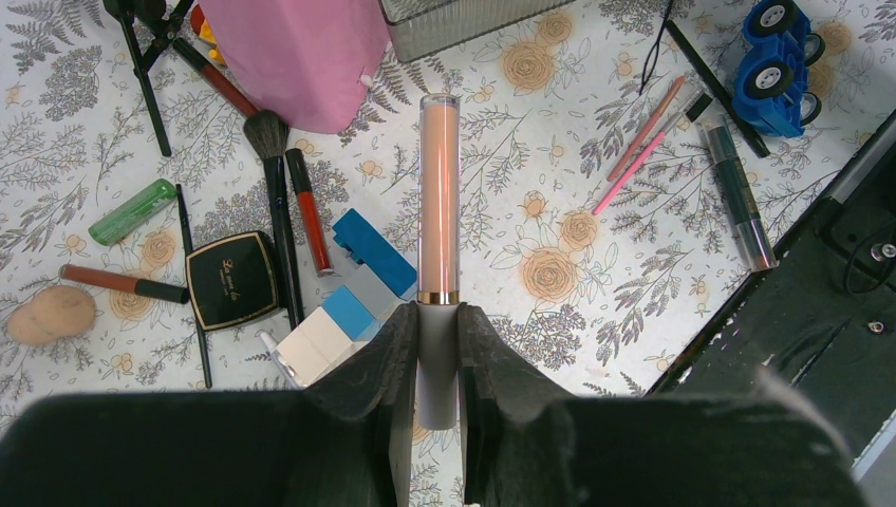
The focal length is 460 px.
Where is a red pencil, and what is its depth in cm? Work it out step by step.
Location: (309, 217)
Endpoints: (292, 150), (325, 273)
Span in pixels = √((325 - 292)² + (273 - 150)²) = 127 px
Real span ≈ 10.1 cm
Distance = focal length × real span / span in pixels = 460 × 10.1 / 127 = 36.6 cm
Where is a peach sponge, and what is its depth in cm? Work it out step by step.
Location: (48, 314)
Endpoints: (43, 289), (57, 340)
Span in pixels = √((57 - 43)² + (340 - 289)²) = 53 px
Real span ≈ 3.8 cm
Distance = focal length × real span / span in pixels = 460 × 3.8 / 53 = 33.0 cm
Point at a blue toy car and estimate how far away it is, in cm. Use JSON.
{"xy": [780, 63], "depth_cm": 30.4}
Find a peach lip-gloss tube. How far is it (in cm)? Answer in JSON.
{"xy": [439, 190], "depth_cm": 14.3}
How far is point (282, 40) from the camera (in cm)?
27.8
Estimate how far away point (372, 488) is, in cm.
6.0
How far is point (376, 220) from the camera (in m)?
0.36
